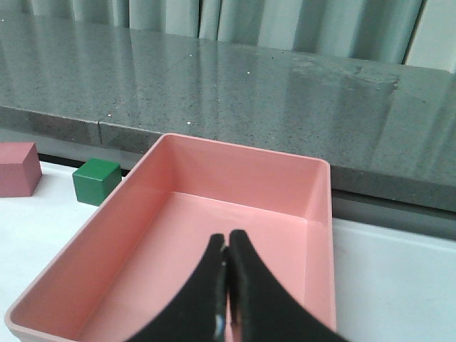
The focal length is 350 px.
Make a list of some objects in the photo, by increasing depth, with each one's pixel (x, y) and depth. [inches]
- pink plastic bin: [142, 244], 17.8 in
- green block: [95, 180], 19.5 in
- red block: [20, 168], 19.6 in

